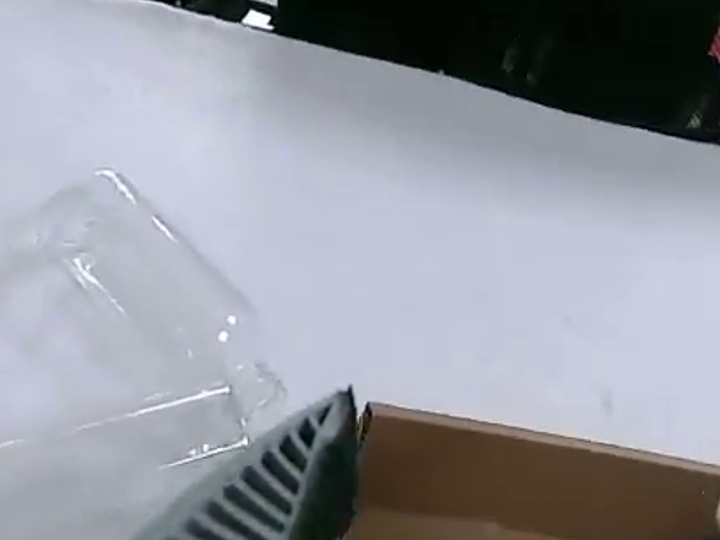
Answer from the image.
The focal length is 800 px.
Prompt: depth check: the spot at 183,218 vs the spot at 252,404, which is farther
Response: The spot at 183,218

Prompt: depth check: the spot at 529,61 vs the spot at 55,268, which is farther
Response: The spot at 529,61

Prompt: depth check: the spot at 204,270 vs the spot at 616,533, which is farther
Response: The spot at 204,270

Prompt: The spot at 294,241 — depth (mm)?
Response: 353 millimeters

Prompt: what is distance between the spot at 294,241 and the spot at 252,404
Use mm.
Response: 86 millimeters

